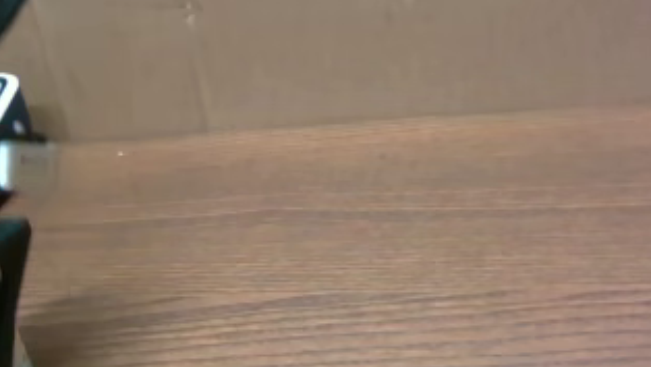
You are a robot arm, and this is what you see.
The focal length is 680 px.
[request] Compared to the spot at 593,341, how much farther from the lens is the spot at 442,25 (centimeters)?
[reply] 22.6 centimetres.
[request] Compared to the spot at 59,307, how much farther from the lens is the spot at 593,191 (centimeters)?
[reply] 7.4 centimetres.
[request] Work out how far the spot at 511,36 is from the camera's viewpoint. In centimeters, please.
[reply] 59.3 centimetres.
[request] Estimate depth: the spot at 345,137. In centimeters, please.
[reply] 60.6 centimetres.
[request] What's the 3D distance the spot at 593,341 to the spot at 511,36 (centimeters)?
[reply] 30.8 centimetres.
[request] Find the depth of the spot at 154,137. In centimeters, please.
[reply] 64.8 centimetres.
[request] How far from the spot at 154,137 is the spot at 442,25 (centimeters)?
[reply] 28.8 centimetres.
